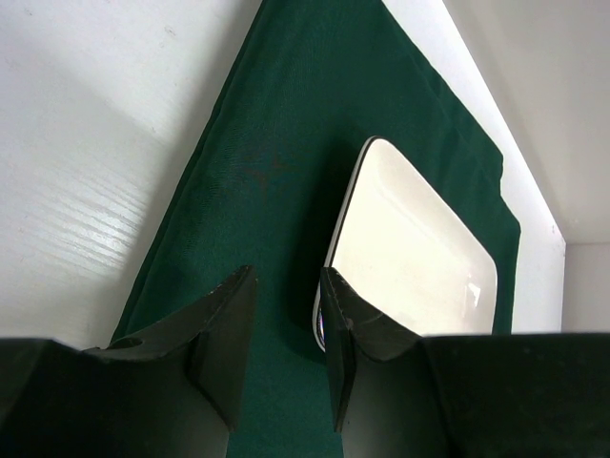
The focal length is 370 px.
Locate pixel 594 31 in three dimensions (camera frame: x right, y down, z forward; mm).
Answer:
(338, -238, 436)

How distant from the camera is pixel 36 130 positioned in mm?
148

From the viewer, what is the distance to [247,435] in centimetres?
20.0

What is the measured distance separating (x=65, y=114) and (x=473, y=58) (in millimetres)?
503

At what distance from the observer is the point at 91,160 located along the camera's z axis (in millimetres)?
161

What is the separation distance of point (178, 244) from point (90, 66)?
8.7cm

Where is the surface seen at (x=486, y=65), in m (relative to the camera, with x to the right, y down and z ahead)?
(0.247, -0.233, 0.510)

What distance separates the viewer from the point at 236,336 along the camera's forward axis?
11.6 centimetres

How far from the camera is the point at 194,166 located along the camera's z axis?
0.185 meters

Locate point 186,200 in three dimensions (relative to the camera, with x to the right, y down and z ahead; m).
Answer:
(-0.058, -0.016, 0.178)

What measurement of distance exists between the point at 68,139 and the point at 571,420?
184 millimetres

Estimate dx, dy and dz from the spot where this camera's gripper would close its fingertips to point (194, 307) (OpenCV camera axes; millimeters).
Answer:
(-25, 4, -49)

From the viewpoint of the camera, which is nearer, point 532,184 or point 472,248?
point 472,248

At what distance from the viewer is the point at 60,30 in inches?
6.15

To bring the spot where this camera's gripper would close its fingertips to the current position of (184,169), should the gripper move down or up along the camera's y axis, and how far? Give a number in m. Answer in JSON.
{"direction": "up", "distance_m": 0.050}

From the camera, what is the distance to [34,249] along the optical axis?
0.146 metres

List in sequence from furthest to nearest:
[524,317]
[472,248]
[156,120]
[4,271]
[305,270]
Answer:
1. [524,317]
2. [472,248]
3. [305,270]
4. [156,120]
5. [4,271]

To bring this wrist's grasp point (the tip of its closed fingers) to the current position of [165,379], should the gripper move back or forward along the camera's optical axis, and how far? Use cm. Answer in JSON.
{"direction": "back", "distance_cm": 9.3}

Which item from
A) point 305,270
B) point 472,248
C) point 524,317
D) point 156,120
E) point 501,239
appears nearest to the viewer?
point 156,120

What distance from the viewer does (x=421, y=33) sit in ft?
1.251

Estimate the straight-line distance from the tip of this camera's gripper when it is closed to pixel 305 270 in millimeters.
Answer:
91

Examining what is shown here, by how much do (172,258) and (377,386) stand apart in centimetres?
14.1

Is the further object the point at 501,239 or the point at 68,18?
the point at 501,239

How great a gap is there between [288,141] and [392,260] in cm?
12.6

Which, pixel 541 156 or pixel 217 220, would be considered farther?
pixel 541 156

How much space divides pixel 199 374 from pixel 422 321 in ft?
0.911

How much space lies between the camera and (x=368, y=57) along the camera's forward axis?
0.297m
